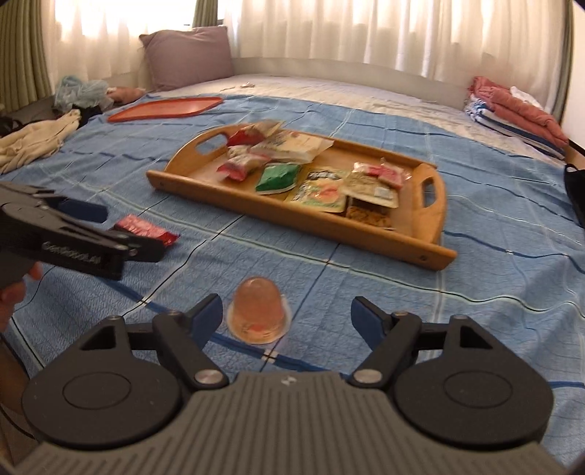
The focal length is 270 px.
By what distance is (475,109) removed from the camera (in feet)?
3.382

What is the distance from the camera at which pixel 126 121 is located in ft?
2.148

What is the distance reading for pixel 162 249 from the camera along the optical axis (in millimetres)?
193

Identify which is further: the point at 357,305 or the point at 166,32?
the point at 166,32

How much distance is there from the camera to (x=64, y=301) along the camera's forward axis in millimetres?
170

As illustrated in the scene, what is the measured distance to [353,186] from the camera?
0.297 metres

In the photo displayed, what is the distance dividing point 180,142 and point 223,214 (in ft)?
0.857

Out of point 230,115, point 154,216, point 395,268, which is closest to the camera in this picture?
point 395,268

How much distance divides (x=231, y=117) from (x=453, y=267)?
559 mm

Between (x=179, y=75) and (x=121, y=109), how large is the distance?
577 mm

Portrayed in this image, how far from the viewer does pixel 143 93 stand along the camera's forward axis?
102.4cm

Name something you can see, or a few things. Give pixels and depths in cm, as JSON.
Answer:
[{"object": "jelly cup", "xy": [260, 309], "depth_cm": 17.1}]

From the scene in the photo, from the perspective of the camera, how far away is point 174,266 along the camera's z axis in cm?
22.2

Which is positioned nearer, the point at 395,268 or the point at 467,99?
the point at 395,268

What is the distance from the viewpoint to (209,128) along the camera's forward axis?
0.503 meters

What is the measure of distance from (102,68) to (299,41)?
114.1 cm

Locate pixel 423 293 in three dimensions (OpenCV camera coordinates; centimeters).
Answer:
(11.6, 5.3, 21.4)

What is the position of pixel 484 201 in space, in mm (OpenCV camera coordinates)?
(313, -51, 357)
